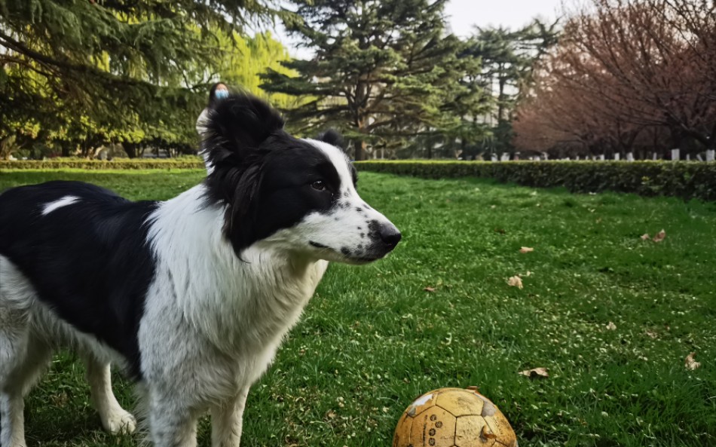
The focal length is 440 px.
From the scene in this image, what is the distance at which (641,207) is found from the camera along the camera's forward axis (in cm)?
993

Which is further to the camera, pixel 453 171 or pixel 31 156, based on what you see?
pixel 31 156

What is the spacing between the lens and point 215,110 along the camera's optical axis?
1.94 m

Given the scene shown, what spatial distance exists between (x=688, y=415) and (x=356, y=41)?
33.3 metres

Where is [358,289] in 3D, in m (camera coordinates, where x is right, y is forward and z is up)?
(0.00, 4.91, -0.74)

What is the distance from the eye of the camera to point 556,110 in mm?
30375

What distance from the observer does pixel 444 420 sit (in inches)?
82.5

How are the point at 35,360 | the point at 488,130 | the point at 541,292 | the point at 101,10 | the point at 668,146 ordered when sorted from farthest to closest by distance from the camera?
the point at 488,130 → the point at 668,146 → the point at 101,10 → the point at 541,292 → the point at 35,360

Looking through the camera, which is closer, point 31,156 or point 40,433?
point 40,433

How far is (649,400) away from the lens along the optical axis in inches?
111

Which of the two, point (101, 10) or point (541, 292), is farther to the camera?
point (101, 10)

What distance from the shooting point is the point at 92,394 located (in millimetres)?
2785

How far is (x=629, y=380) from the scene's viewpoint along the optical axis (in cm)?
302

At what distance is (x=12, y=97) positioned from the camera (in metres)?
13.8

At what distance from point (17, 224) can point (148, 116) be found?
1102 cm

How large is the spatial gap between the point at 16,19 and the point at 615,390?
12.1m

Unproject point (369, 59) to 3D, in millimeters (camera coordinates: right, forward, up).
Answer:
(791, 29828, 11075)

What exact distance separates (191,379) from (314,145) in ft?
3.93

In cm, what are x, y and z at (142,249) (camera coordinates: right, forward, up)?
(-104, 213, -12)

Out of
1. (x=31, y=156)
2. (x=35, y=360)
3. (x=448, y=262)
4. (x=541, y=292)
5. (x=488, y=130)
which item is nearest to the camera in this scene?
(x=35, y=360)

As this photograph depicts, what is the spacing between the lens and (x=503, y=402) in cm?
283

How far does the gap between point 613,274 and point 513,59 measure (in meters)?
48.2

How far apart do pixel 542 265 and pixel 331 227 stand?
15.6 feet
